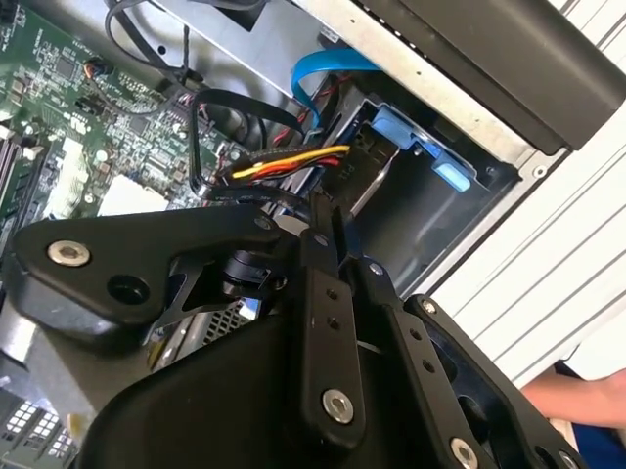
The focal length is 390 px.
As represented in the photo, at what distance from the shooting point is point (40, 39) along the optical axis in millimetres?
263

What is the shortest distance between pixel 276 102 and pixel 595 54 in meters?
0.20

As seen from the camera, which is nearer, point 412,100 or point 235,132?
point 412,100

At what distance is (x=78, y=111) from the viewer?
0.929 feet

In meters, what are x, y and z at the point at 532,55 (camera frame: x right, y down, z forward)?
(0.075, -0.061, 0.131)

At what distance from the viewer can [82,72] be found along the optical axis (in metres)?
0.27

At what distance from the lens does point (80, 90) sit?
27.7 cm

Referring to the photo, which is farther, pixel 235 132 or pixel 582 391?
pixel 582 391

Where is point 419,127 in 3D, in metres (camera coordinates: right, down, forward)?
(0.042, -0.042, 0.152)

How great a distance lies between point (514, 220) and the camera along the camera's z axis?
1.124ft

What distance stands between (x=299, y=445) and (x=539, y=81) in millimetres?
139

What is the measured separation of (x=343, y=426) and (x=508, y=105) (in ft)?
0.41

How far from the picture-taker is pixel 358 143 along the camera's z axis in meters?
0.16

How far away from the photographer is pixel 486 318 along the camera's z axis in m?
0.39

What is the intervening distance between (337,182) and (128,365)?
119mm

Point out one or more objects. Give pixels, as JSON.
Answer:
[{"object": "disk wire", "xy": [294, 161]}]

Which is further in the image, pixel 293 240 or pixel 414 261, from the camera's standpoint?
pixel 414 261

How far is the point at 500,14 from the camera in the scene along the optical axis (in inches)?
4.95
